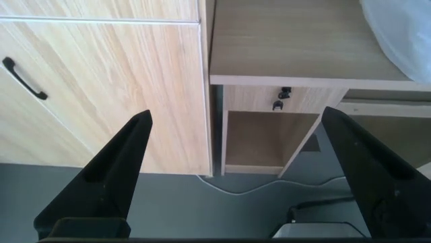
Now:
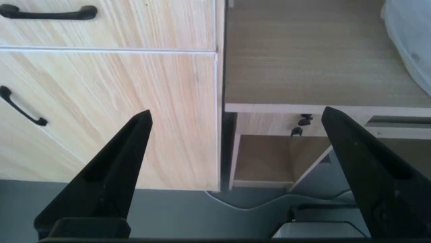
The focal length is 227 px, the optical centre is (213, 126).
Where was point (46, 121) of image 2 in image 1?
[46, 95]
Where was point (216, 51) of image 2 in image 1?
[199, 22]
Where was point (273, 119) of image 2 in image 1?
[256, 93]
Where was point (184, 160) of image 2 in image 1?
[176, 139]
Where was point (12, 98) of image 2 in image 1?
[15, 70]
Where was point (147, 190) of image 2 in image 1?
[142, 175]
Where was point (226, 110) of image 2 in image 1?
[212, 82]
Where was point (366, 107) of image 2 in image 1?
[338, 80]
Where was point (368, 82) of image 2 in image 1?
[342, 59]
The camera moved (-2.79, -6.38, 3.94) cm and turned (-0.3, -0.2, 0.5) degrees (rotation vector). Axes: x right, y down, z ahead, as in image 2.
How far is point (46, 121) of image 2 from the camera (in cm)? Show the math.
In image 1: (46, 95)
Lens distortion: small
Corrected for the turn = (46, 95) rotated by (0.3, 0.2, -0.5) degrees = (47, 95)
Disparity in y = 95 - 121 = -26 px
Pixels from centre = 95 - 126 = -31 px
Depth = (focal length * move down - pixels from centre * move ahead) / disparity = (227 * (-6.38) - (-31) * 3.94) / (-26) = (-1448.26 - (-122.14)) / (-26) = -1326.12 / (-26) = 51.0 cm
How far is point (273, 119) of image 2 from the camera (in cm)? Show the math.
In image 1: (256, 93)
Lens distortion: small
Corrected for the turn = (256, 93) rotated by (0.3, 0.2, -0.5) degrees = (257, 91)
Disparity in y = 91 - 119 = -28 px
Pixels from centre = 91 - 126 = -35 px
Depth = (focal length * move down - pixels from centre * move ahead) / disparity = (227 * (-6.38) - (-35) * 3.94) / (-28) = (-1448.26 - (-137.9)) / (-28) = -1310.36 / (-28) = 46.8 cm
